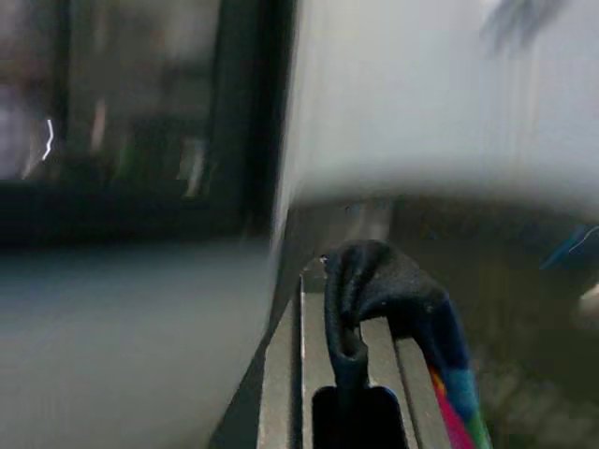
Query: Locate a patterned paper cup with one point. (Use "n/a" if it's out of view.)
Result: n/a
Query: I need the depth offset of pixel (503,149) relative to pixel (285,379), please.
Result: ~0.42 meters.
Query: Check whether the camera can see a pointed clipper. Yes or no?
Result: No.
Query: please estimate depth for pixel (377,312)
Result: ~0.08 meters.
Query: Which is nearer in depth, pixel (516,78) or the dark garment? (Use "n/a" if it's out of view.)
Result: The dark garment.
